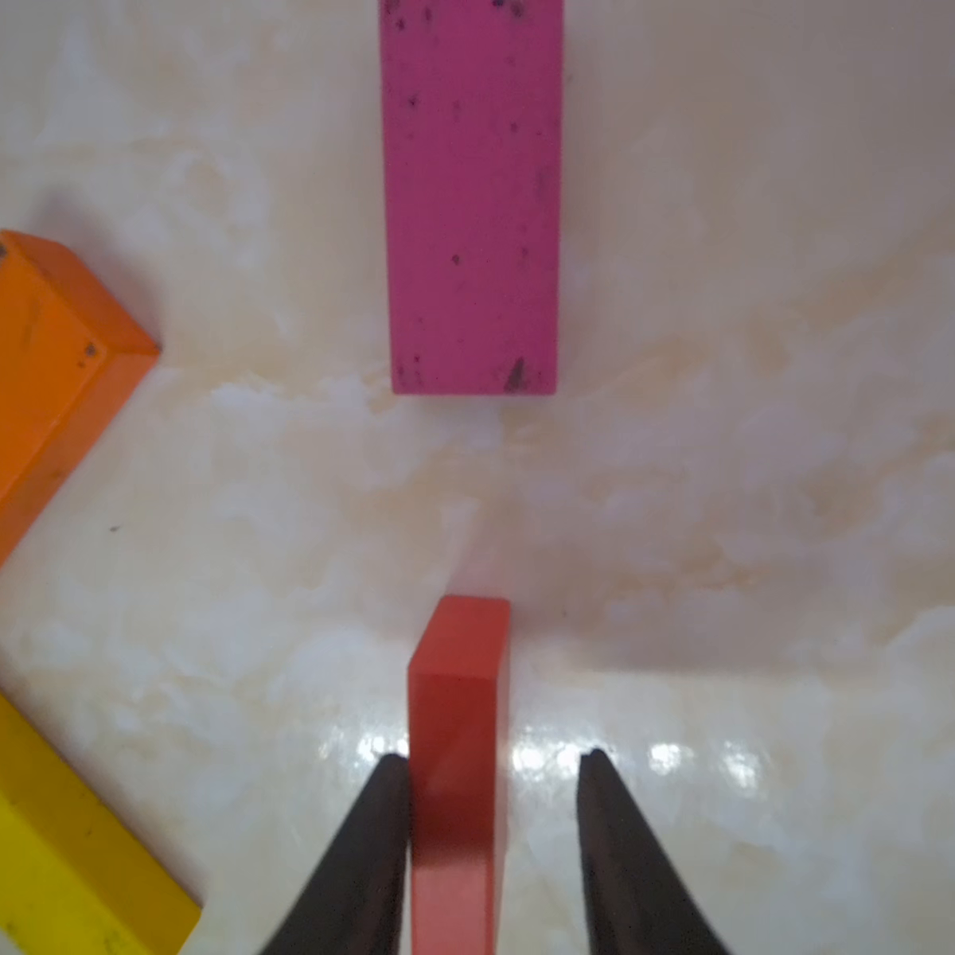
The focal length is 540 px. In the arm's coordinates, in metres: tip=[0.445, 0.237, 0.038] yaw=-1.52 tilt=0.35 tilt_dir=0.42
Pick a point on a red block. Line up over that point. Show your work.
Red block: at (458, 702)
Spot straight below the gripper: (486, 784)
Gap right in the picture ≈ -0.003 m
Gap up in the picture ≈ 0.018 m
Picture right, in the arm's axes = (cos(yaw), sin(yaw)) = (cos(-1.52), sin(-1.52)) = (0.051, -0.999)
Picture up, in the arm's axes = (-sin(yaw), cos(yaw)) = (0.999, 0.051)
Move = gap right · picture right + gap up · picture up = -0.003 · (0.051, -0.999) + 0.018 · (0.999, 0.051) = (0.018, 0.004) m
New position = tip + move = (0.445, 0.237) + (0.018, 0.004) = (0.463, 0.241) m
Length of the move = √(0.018² + 0.004²) = 0.018 m
Lined up already (within 0.02 m)? 0.018 < 0.02, so yes
